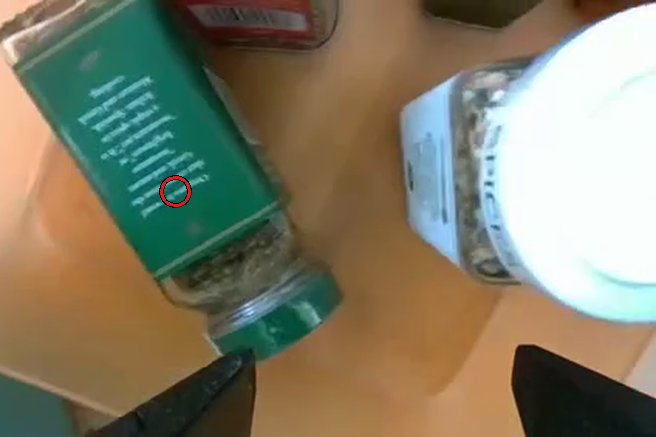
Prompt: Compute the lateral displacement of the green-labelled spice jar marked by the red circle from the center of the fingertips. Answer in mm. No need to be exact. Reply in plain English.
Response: Approximately 55 mm to the left.

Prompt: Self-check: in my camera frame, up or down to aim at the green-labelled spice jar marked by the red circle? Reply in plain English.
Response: Up, toward the green-labelled spice jar marked by the red circle.

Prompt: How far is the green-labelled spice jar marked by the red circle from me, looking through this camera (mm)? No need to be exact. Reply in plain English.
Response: 135 mm or so.

